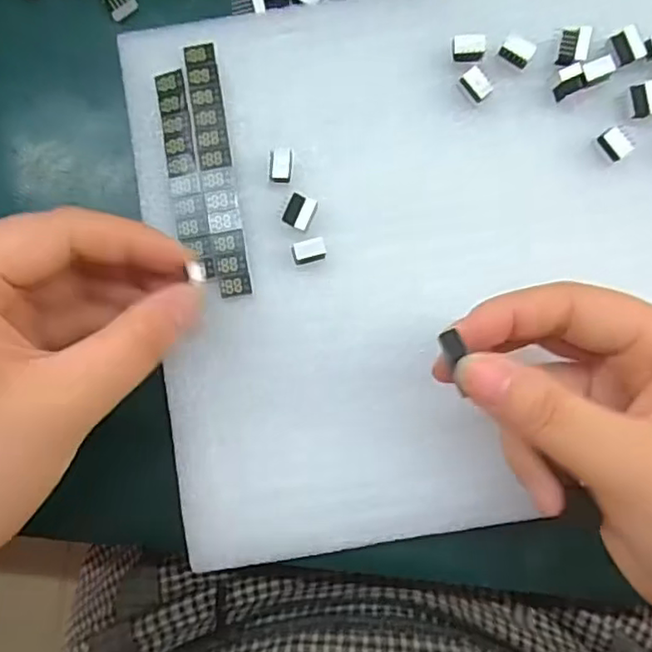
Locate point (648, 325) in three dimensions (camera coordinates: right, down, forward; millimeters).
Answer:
(95, 0, 190)

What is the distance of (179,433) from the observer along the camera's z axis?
24.4 cm

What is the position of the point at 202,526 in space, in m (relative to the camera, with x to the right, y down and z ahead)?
(-0.046, 0.076, 0.239)

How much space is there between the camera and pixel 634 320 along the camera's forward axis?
19.1 cm

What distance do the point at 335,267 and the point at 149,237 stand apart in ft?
0.26

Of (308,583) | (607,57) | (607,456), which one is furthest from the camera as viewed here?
(308,583)

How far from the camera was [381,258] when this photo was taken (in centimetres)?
25.1

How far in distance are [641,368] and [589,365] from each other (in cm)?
2.6

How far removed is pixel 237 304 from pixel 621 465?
0.467ft

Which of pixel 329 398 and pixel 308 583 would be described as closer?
pixel 329 398

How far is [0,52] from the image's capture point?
0.27 meters

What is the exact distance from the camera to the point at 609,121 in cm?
24.9

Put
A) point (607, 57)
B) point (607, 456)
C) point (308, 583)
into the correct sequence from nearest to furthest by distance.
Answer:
point (607, 456) < point (607, 57) < point (308, 583)

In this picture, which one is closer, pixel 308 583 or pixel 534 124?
pixel 534 124

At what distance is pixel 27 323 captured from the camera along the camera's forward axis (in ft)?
0.66

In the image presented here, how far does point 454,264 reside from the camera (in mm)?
248

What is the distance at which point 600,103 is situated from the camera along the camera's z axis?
9.85 inches

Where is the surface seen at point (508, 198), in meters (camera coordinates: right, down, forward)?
(0.070, -0.049, 0.248)

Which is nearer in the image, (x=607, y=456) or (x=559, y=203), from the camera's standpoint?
(x=607, y=456)

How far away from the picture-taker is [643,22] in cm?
24.1

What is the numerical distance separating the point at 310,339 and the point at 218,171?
74mm

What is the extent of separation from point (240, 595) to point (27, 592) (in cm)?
53.1

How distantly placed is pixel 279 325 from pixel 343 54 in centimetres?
11.0
